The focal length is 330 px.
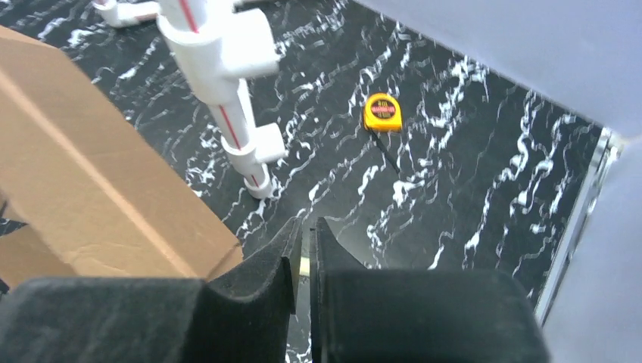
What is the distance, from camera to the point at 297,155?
1.664ft

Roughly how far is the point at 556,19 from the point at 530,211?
11.01 inches

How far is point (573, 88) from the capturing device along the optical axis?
0.53 m

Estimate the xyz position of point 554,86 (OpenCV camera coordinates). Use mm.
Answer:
(390, -165, 543)

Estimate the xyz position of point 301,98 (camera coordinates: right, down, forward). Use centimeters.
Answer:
(-3.3, -14.2, 54.1)

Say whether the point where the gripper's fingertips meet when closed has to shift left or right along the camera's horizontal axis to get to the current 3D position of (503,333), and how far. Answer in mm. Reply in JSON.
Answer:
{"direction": "right", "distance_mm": 25}

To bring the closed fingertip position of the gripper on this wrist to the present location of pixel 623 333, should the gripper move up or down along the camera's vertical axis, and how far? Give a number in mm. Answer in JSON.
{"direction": "down", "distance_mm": 145}

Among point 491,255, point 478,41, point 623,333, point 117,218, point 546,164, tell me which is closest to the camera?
point 117,218

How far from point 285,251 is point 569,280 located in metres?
0.53

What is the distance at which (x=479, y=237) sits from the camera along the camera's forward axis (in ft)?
1.56

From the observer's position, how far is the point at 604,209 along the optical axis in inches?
19.37

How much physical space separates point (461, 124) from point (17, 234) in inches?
24.95

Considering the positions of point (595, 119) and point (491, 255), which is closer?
point (491, 255)

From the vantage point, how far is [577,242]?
48.3cm

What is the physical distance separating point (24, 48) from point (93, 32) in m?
0.48

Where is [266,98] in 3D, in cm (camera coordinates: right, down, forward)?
(-9.1, -14.1, 53.8)

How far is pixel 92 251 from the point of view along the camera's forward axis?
0.19m

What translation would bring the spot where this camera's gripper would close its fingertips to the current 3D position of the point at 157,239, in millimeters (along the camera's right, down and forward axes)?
(-82, 12, 30)

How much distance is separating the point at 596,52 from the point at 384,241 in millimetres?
411

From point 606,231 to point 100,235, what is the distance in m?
0.60

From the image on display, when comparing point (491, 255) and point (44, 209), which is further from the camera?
point (491, 255)

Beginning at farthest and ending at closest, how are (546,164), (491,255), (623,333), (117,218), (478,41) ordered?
1. (478,41)
2. (546,164)
3. (491,255)
4. (623,333)
5. (117,218)

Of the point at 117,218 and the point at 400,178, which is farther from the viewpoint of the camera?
the point at 400,178

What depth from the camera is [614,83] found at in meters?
0.49

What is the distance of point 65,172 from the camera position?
0.570 feet

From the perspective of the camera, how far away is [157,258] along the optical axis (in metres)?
0.18

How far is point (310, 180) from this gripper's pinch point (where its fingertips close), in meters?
0.35
